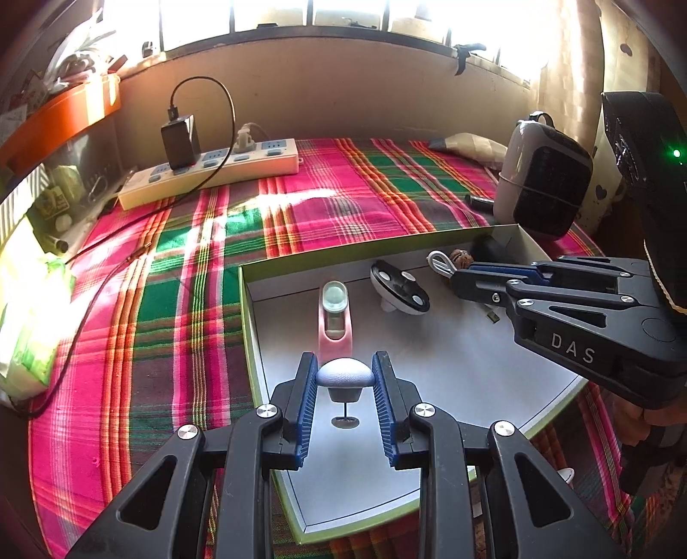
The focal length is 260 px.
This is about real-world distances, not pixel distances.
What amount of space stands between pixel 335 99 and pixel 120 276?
0.444 meters

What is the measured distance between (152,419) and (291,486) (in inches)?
3.61

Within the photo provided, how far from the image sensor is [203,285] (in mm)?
180

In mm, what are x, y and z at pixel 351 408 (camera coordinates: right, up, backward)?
(4, -62, -132)

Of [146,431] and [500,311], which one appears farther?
[500,311]

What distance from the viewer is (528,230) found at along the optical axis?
237 mm

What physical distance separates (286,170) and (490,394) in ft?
1.003

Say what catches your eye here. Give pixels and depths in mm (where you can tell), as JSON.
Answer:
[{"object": "white power strip", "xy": [207, 169], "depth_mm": 262}, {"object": "shallow box", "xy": [344, 252], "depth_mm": 164}, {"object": "clear lens", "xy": [334, 296]}, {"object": "small grey mushroom-shaped knob", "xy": [346, 373], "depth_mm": 105}]

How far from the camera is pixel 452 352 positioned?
0.513 feet

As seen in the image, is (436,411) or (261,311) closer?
(436,411)

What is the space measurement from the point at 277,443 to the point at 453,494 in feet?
0.166

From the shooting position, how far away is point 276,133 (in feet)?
1.362

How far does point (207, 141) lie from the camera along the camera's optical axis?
1.262 feet

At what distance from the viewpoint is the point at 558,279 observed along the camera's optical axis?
4.66 inches

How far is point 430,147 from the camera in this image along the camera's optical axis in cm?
40.4

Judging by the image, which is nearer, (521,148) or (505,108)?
(521,148)

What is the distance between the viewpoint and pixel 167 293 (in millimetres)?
172

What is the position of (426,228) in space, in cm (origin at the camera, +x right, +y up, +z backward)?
(7.9, 6.2, -24.0)
